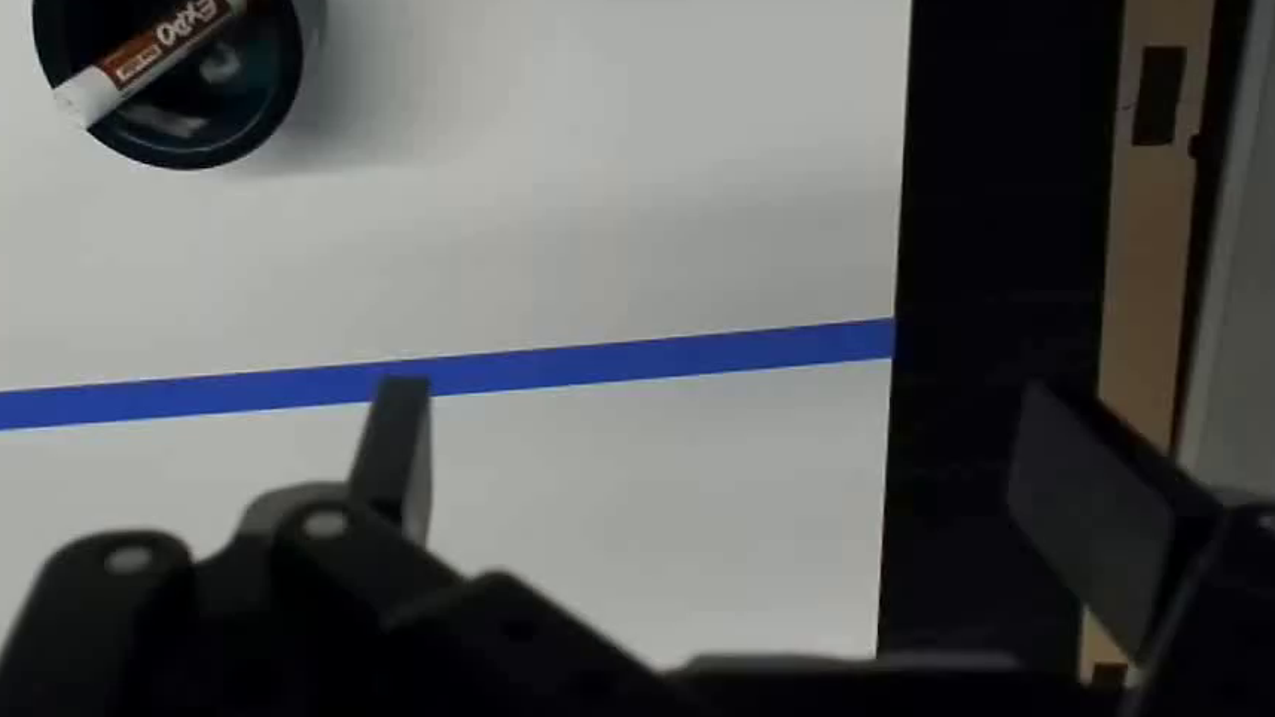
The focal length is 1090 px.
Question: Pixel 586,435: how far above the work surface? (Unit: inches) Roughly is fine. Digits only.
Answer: 0

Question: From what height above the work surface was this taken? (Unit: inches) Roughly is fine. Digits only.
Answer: 21

